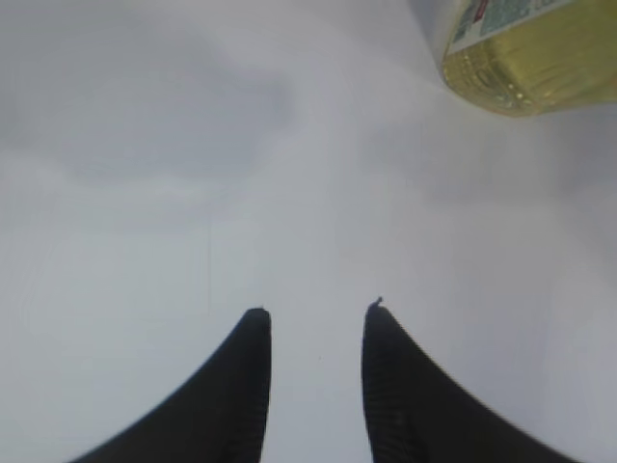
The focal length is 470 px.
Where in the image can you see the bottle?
(529,58)

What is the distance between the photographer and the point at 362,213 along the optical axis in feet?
0.858

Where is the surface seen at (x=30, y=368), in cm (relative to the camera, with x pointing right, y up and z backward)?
(-14.7, -8.1, -25.3)

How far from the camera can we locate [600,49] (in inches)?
6.18

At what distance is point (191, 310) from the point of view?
0.847 ft

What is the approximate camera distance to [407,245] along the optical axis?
0.267 metres

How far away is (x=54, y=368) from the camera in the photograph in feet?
0.835

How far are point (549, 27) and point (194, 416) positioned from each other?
16.7 cm

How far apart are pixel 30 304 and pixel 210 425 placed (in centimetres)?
22.2

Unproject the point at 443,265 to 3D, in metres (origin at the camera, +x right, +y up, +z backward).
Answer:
(0.077, -0.028, -0.271)

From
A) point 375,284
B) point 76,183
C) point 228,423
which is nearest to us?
point 228,423

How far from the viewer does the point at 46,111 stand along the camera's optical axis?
0.237m

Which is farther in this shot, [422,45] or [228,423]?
[422,45]

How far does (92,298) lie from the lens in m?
0.252

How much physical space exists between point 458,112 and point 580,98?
0.068m

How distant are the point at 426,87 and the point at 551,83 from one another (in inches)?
2.74

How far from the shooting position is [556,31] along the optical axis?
0.165m

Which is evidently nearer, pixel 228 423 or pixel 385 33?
pixel 228 423
